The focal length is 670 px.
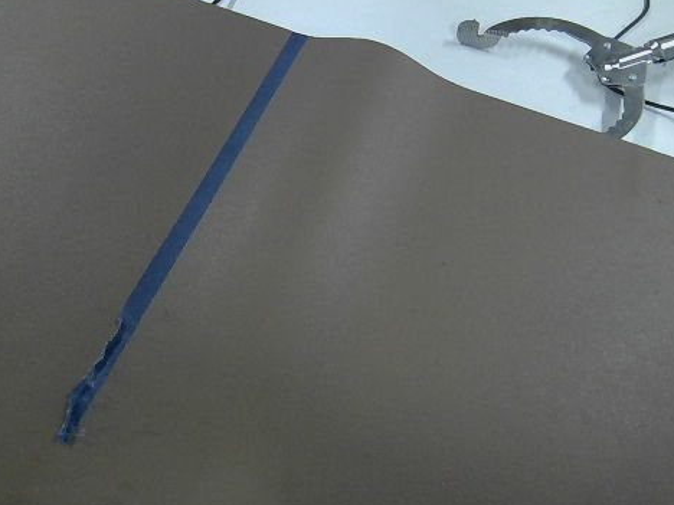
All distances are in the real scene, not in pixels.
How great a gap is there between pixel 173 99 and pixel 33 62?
82mm

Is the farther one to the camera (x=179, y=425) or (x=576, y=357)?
(x=576, y=357)

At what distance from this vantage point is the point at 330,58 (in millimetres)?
386

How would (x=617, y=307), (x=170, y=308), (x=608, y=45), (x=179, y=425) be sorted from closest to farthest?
1. (x=179, y=425)
2. (x=170, y=308)
3. (x=617, y=307)
4. (x=608, y=45)

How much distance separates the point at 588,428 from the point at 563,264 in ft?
0.266

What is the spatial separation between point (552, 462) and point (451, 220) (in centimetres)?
12.2

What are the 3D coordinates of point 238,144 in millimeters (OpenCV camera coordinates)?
(-51, -56, 348)

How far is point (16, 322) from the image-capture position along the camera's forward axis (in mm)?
286

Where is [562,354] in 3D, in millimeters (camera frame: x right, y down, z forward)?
(101, 46, 303)

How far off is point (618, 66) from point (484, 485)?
0.384m

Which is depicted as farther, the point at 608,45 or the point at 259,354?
the point at 608,45

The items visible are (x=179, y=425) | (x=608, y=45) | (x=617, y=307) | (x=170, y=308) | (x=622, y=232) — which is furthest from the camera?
(x=608, y=45)

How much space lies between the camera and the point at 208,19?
0.395m

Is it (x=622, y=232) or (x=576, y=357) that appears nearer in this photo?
(x=576, y=357)

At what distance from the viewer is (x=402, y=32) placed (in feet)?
1.825

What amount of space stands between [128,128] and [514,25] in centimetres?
34.4

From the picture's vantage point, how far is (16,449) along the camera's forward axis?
258mm

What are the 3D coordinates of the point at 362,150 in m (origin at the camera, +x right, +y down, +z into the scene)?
(0.013, -0.054, 0.354)

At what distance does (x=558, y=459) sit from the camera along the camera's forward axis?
278 mm

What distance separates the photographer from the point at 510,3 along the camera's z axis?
0.589 m

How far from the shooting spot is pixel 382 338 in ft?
0.979

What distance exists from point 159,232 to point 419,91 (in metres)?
0.165

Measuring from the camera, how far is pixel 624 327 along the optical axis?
1.028 ft
